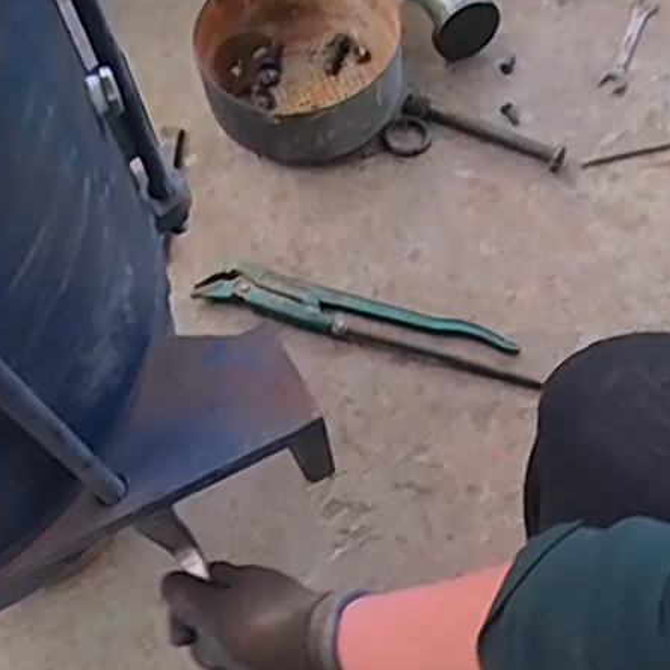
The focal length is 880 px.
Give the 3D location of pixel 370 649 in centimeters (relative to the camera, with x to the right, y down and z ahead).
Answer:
(2.1, 18.7, 52.3)

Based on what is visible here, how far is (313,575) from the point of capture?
2.919 ft

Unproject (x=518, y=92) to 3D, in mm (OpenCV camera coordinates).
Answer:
(231, -305, 1108)

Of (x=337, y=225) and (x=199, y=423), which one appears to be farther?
(x=337, y=225)

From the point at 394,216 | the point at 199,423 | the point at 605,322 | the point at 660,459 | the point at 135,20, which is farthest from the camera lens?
the point at 135,20

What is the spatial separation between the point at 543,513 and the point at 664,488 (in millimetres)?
94

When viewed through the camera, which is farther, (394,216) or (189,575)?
(394,216)

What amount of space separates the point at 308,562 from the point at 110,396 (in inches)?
16.78

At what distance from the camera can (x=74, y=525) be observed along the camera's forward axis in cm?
53.5

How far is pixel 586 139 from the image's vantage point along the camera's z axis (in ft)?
3.603

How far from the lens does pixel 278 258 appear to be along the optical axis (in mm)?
1060

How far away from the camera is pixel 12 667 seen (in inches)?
34.43

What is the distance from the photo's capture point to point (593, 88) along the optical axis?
112.0cm

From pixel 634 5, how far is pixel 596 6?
0.052 meters

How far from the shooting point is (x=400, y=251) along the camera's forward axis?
105.7cm

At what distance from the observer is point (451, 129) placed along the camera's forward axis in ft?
3.664

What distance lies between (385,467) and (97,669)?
34.8 centimetres

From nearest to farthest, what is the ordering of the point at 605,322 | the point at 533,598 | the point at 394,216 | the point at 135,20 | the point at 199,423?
the point at 533,598
the point at 199,423
the point at 605,322
the point at 394,216
the point at 135,20

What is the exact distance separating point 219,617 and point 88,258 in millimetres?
243

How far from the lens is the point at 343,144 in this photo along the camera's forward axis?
3.485ft

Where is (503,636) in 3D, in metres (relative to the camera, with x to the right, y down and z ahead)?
(0.079, 0.142, 0.413)

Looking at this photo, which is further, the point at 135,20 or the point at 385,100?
the point at 135,20

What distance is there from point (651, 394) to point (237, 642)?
0.287 meters
